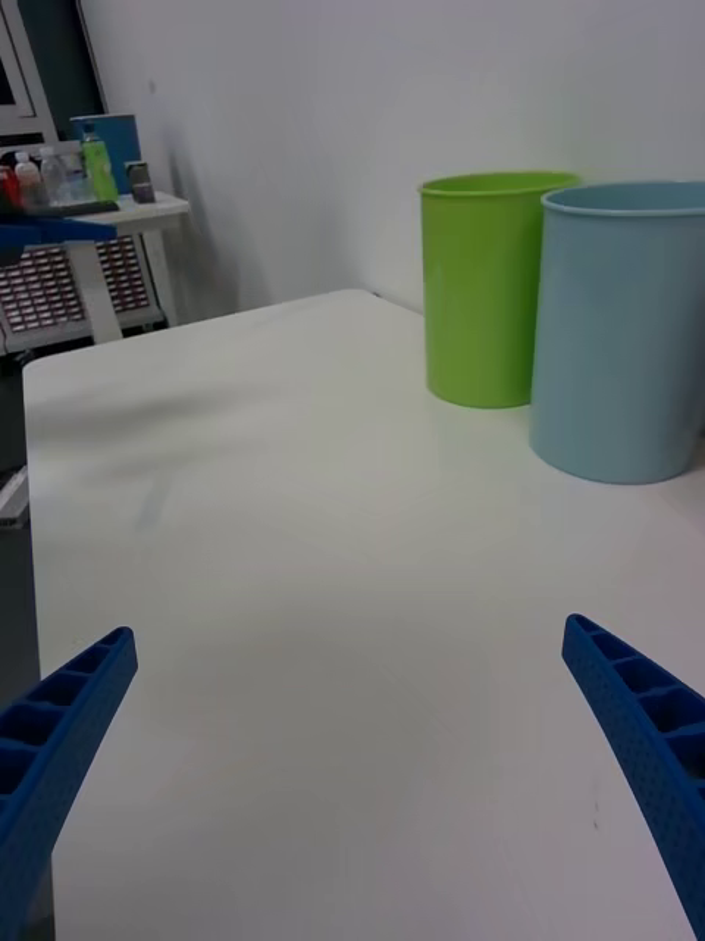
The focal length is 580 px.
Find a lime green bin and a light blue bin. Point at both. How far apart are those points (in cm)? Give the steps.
Lime green bin: at (481, 250), depth ≈ 55.9 cm
Light blue bin: at (620, 360), depth ≈ 44.8 cm
Difference in the image plane ≈ 15.3 cm
Depth difference = 55.9 − 44.8 = 11.1 cm
Straight-line distance = √(difference in the image plane² + depth difference²) = √(15.3² + 11.1²) = 18.9 cm
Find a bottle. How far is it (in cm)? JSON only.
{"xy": [96, 158], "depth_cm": 170.2}
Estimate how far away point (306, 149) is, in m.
1.145
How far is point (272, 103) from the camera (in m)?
1.219
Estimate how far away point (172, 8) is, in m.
1.612
